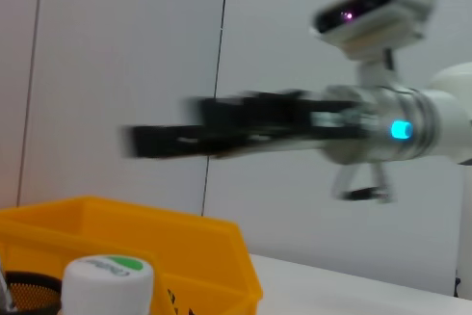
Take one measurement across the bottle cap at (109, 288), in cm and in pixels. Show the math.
True size ≈ 3.1 cm
Edge pixels: (62, 288), (152, 288)
Size in the image = 152 − 62 = 90 px
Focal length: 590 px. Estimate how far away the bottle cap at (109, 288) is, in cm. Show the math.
Distance from the camera = focal length × true size ÷ size in the image = 590 × 3.1 ÷ 90 = 20.3 cm
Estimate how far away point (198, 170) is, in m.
0.94
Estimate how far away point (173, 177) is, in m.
0.87
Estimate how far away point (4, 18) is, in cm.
53.7
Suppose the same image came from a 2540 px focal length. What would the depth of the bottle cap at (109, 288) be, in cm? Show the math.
Distance from the camera = focal length × true size ÷ size in the image = 2540 × 3.1 ÷ 90 = 87.5 cm
